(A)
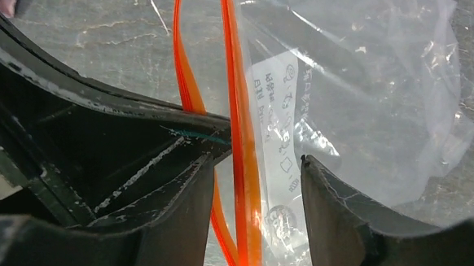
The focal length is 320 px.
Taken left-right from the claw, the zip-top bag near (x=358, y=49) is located 10 centimeters right.
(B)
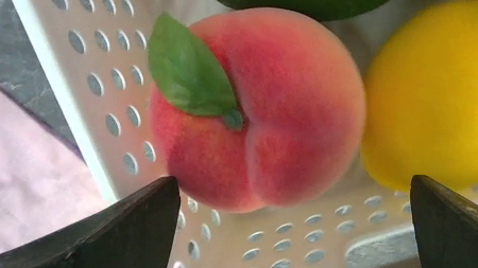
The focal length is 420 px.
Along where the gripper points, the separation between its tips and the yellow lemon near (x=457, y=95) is 2 centimeters.
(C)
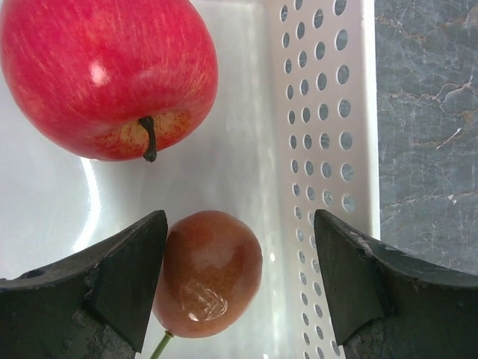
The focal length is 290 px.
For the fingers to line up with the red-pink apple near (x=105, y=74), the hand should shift 4 centimeters left.
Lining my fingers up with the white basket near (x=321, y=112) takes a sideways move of 4 centimeters right.
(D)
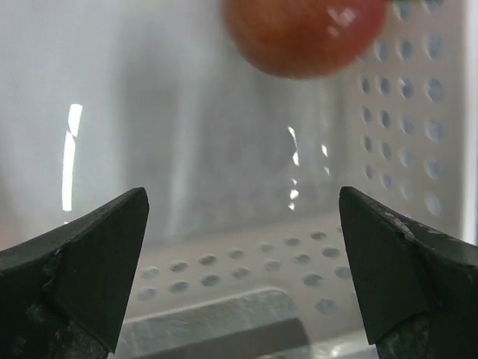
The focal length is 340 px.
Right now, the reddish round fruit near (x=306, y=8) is 8 centimeters from the gripper tips.
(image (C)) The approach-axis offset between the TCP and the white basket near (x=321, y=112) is 4 centimeters.
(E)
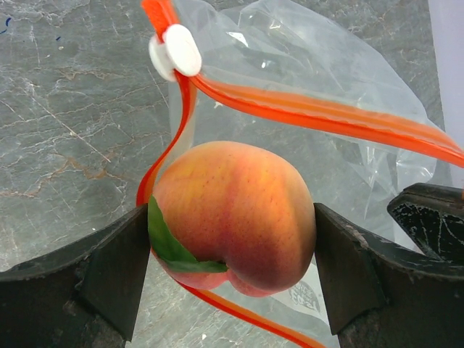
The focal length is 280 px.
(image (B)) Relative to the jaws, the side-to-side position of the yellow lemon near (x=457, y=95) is 6 centimeters right.
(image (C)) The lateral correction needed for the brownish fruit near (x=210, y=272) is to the left.
